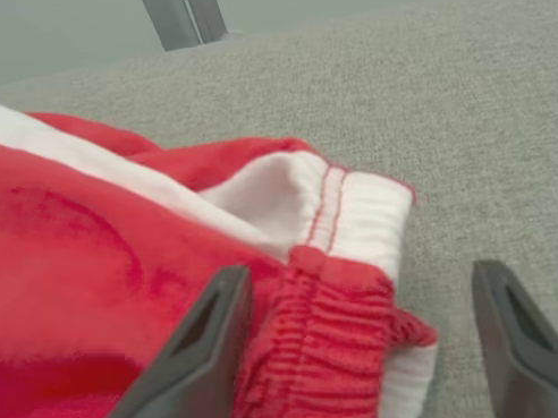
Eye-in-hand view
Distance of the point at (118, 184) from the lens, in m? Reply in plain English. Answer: From where the picture was taken, the point at (118, 184) is about 0.135m away.
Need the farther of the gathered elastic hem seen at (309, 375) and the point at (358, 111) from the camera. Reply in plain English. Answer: When the gathered elastic hem seen at (309, 375) and the point at (358, 111) are compared by camera distance, the farther is the point at (358, 111).
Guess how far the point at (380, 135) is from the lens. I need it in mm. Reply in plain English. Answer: The point at (380, 135) appears at a camera distance of 184mm.
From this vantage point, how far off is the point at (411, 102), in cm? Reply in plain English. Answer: Along the camera's viewing axis, the point at (411, 102) is 19.6cm out.
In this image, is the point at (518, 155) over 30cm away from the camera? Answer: No
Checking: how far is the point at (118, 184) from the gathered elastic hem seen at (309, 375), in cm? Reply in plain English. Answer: The point at (118, 184) and the gathered elastic hem seen at (309, 375) sit about 7.0cm from each other.
